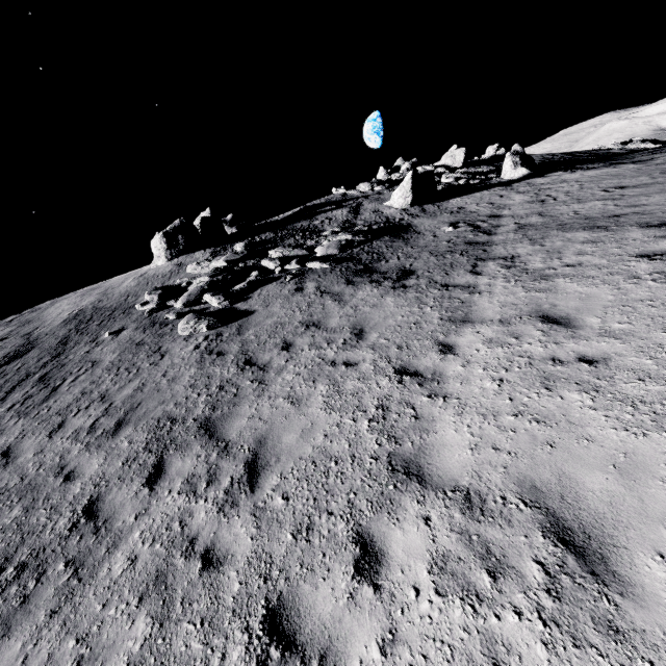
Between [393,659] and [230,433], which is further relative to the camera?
[230,433]

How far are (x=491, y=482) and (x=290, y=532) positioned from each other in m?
2.45

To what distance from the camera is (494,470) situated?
3.85m

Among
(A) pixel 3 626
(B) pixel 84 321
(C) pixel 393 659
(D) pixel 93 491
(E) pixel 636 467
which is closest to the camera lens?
(C) pixel 393 659

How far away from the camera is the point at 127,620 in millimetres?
3766

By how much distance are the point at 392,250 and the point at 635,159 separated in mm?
18592

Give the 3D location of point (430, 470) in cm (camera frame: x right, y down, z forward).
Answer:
(123, 174, 421)

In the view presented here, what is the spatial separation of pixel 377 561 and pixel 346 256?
12.7 m

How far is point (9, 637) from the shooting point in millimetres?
3994

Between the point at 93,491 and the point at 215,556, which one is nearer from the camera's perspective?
the point at 215,556

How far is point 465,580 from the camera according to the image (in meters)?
3.02

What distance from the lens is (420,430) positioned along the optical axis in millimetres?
4887

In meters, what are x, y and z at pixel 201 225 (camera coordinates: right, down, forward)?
(-9.07, -7.42, 22.94)

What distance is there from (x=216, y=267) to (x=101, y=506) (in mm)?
12907

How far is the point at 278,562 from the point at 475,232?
13.4 m

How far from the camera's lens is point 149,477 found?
5.82m

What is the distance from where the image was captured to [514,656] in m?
2.47

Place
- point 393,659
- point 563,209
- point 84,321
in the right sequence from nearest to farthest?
point 393,659 < point 563,209 < point 84,321

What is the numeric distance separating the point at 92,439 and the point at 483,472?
7.80 meters

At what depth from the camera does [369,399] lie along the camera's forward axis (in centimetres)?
589

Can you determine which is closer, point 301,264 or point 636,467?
point 636,467

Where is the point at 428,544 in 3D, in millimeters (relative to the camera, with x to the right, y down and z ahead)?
(980, 2180, 3428)

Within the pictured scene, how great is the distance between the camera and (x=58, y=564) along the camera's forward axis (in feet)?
15.5
